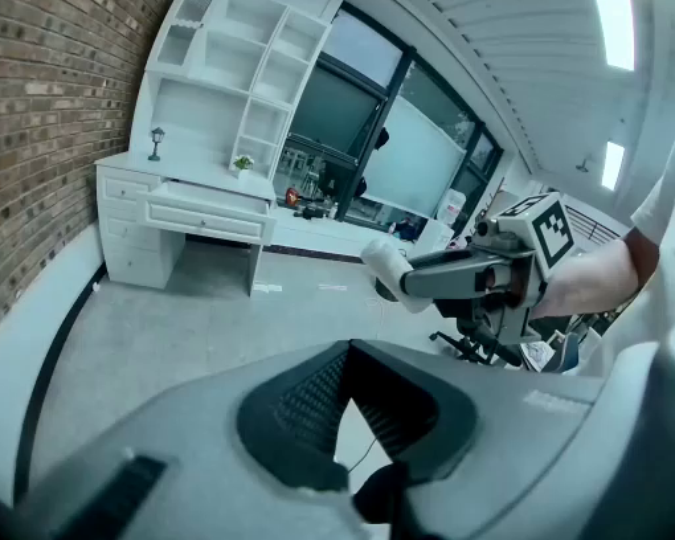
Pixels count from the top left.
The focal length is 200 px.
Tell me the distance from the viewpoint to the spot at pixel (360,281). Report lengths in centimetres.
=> 217.5 centimetres, roughly.
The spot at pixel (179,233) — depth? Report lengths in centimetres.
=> The camera is 128.4 centimetres from the spot at pixel (179,233).
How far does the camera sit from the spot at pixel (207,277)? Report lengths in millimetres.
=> 1360 millimetres from the camera.
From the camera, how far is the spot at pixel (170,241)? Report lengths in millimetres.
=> It's 1093 millimetres away.
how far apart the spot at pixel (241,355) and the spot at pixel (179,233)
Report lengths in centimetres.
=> Close to 103.9 centimetres.
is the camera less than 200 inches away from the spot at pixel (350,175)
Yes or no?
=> yes
